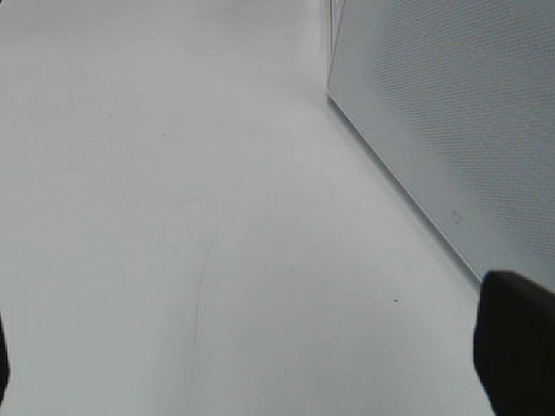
Operator: If you stretched a string from the spot at (x=200, y=383) straight to the spot at (x=528, y=285), how long would it be (m)? No need to be exact.
Robot: The spot at (x=200, y=383) and the spot at (x=528, y=285) sit about 0.29 m from each other.
Operator: How far off is the spot at (x=526, y=31) from whoever took this picture (m)? No need to be exact.
Robot: The camera sees the spot at (x=526, y=31) at a depth of 0.33 m.
Operator: How far is it from the spot at (x=526, y=31) over to the spot at (x=378, y=211) (m)? No need to be exact.
Robot: The 3D distance between the spot at (x=526, y=31) and the spot at (x=378, y=211) comes to 0.18 m.
Operator: am i right that the spot at (x=528, y=285) is further from camera than the spot at (x=17, y=320)
Answer yes or no.
Robot: no
Operator: Which is closer to the camera if you compare the spot at (x=6, y=374) and the spot at (x=200, y=383)?
Robot: From the camera's viewpoint, the closer of the spot at (x=6, y=374) and the spot at (x=200, y=383) is the spot at (x=6, y=374).
